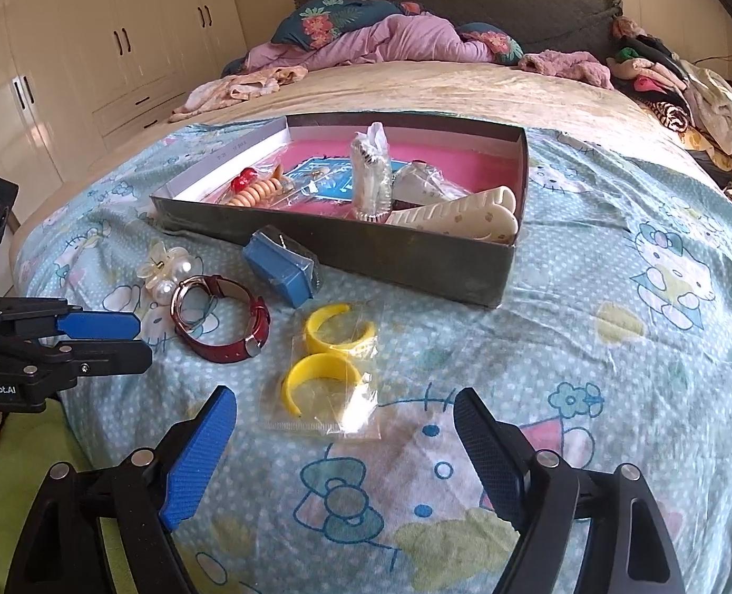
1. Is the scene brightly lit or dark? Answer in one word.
Bright
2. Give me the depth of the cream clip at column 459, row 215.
15.1 cm.
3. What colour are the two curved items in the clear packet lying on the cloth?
Yellow
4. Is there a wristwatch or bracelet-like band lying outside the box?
Yes, there is.
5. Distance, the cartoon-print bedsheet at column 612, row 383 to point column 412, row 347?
10.7 cm.
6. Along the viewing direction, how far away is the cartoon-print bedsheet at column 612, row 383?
12.1 cm.
